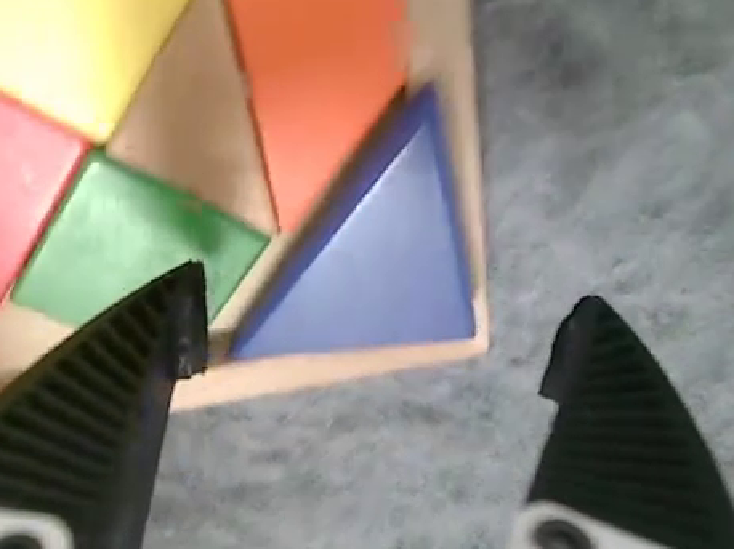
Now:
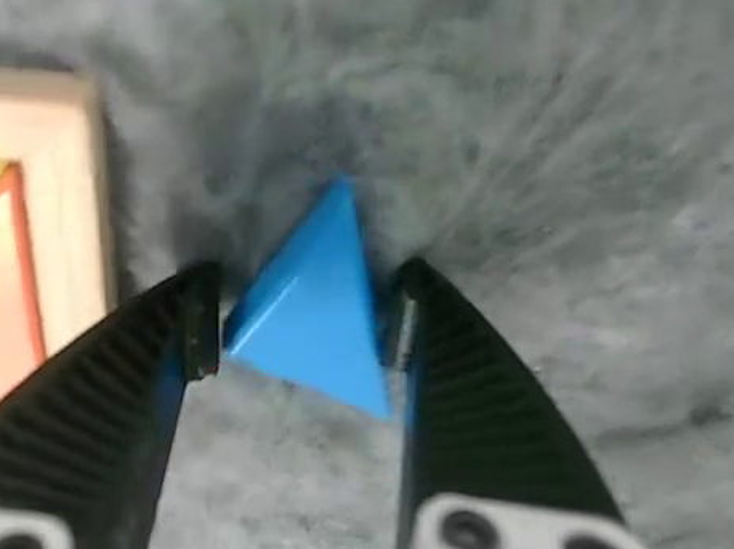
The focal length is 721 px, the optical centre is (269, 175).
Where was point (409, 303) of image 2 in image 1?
on the gripper
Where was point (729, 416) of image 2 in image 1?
out of view
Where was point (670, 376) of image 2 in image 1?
out of view
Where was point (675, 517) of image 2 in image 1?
out of view
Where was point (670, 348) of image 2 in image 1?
out of view
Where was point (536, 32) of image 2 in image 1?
out of view
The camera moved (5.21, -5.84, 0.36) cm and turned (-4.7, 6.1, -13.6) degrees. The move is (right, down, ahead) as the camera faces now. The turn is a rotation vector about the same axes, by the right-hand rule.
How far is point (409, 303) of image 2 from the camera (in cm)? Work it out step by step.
Same point in image 1: it moves with the camera, so can't triangulate
Estimated depth ≈ 10.3 cm
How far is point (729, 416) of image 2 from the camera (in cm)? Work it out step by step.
Same point in image 1: out of view, so can't triangulate
Estimated depth ≈ 12.5 cm
